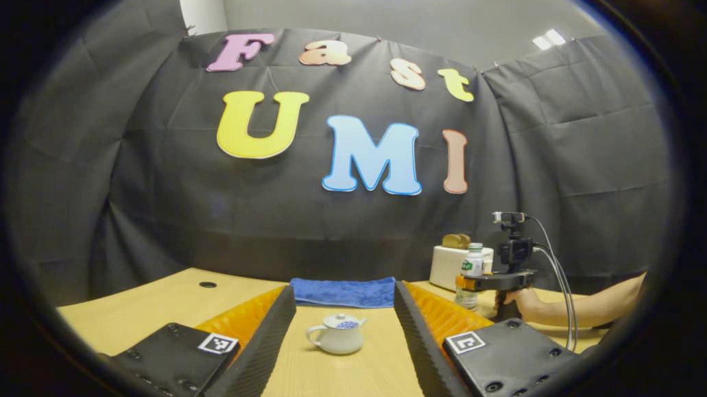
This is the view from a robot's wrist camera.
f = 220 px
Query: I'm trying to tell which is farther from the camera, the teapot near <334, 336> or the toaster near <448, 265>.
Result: toaster
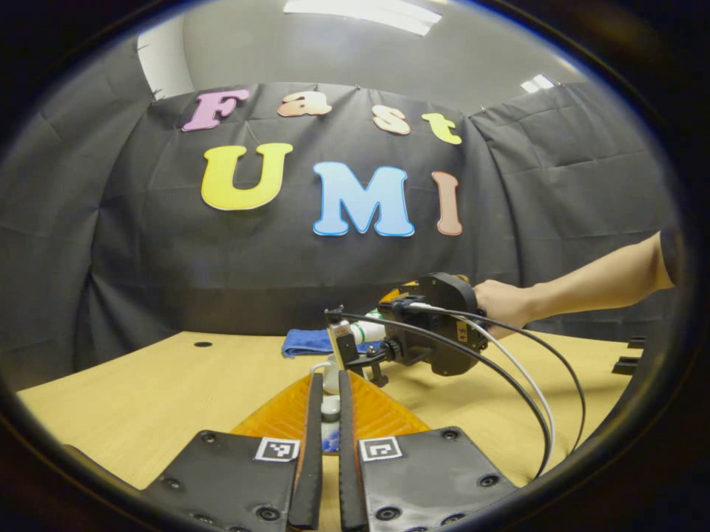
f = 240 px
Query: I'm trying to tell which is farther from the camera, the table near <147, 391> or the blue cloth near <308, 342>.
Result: blue cloth
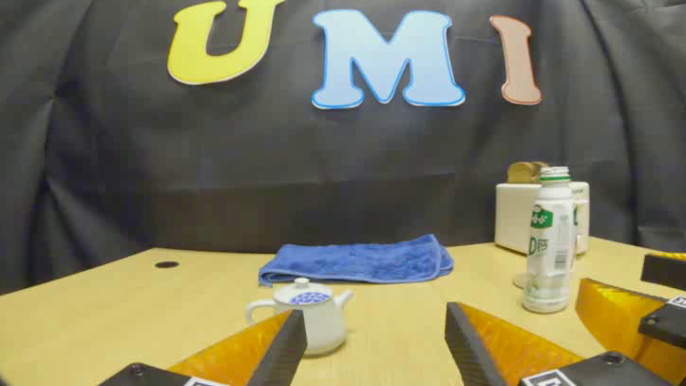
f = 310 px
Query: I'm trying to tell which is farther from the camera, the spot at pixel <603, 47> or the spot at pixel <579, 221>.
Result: spot at pixel <603, 47>
